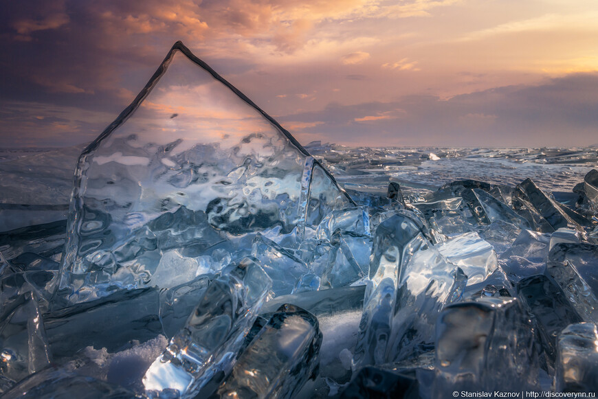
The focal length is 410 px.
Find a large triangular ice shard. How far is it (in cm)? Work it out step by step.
Location: (184, 180)
Edge pixels: (69, 233), (287, 132)
Span in the image = sqrt((287 - 69)^2 + (233 - 132)^2) = 240 px
Actual span: about 84.1 cm
Distance from the camera = focal length * actual span / span in the image = 410 * 84.1 / 240 = 143.7 cm
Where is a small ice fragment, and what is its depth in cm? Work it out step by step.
Location: (212, 332)
Edge pixels: (162, 390), (261, 268)
Span in the image = sqrt((261 - 162)^2 + (390 - 268)^2) = 157 px
Actual span: about 30.8 cm
Distance from the camera = focal length * actual span / span in the image = 410 * 30.8 / 157 = 80.4 cm
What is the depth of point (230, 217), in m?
1.51
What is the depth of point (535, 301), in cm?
99.1
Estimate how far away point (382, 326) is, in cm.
86.7
